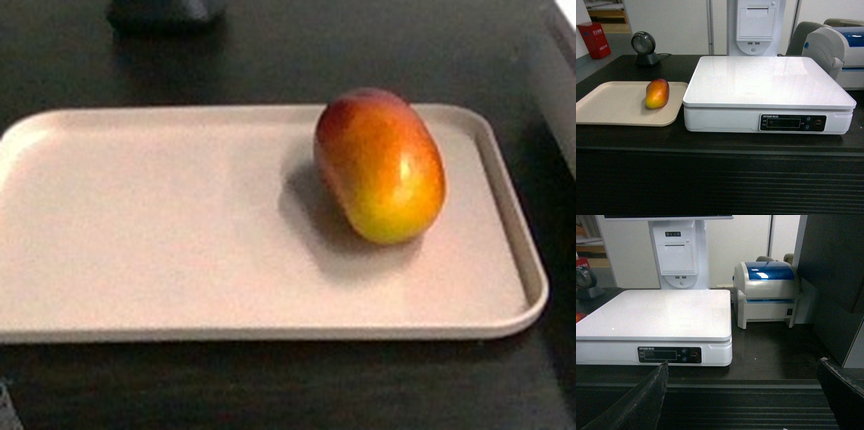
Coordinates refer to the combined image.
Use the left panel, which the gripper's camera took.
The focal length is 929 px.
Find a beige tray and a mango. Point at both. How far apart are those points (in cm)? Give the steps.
Beige tray: at (123, 242), depth: about 49.4 cm
Mango: at (378, 168), depth: about 46.4 cm
Gap across the image: about 13.9 cm
Depth gap = 49.4 - 46.4 = 3.0 cm
Distance = sqrt(gap across the image^2 + depth gap^2) = sqrt(13.9^2 + 3.0^2) = 14.2 cm
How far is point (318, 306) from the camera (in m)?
0.445
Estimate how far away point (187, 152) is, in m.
0.577
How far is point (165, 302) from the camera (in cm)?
45.0
